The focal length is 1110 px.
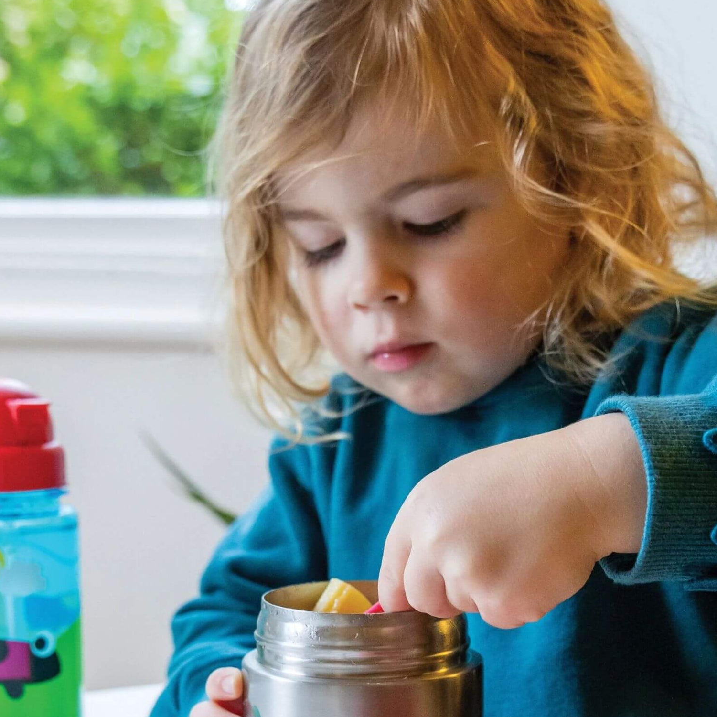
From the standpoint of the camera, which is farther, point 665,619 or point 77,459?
point 77,459

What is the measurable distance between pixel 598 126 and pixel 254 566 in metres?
0.41

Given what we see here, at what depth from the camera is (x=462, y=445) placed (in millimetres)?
821

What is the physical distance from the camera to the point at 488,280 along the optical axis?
71 centimetres

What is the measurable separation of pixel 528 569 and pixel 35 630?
37 cm

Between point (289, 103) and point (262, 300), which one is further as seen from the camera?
point (262, 300)

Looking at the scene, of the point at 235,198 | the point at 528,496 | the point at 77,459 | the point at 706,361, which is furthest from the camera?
the point at 77,459

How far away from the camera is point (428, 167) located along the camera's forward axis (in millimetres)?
676

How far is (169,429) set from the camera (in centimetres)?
145

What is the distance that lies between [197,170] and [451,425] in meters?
0.96

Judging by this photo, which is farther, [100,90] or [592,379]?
[100,90]

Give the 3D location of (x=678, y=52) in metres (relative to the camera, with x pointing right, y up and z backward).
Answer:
(0.32, 0.30, -1.11)

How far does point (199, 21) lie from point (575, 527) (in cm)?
136

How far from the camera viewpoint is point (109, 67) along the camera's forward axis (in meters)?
1.67

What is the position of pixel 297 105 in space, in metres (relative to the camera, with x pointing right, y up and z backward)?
(-0.04, 0.16, -0.71)

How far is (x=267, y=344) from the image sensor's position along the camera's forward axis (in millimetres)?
938

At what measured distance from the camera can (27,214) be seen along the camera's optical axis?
161 cm

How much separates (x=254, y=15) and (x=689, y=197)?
1.20 ft

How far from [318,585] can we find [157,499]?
949mm

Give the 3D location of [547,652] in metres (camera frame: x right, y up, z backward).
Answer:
(0.12, -0.19, -0.72)

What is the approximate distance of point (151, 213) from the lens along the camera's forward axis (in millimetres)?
1593

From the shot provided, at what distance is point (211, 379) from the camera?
1.44 m

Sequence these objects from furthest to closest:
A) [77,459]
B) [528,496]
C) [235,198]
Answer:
[77,459] > [235,198] > [528,496]
